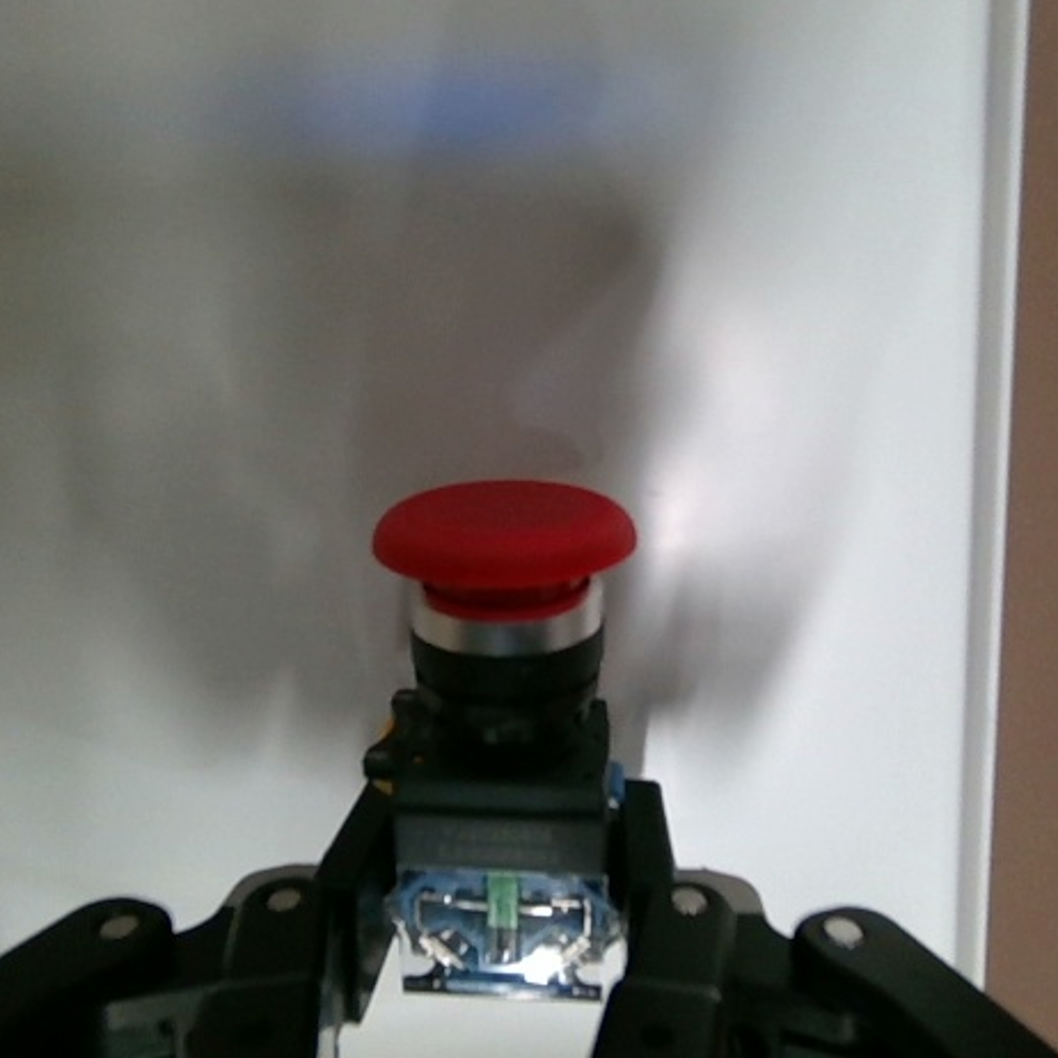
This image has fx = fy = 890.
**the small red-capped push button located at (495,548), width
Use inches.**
1.4 in

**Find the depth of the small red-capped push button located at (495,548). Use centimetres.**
11.9 cm

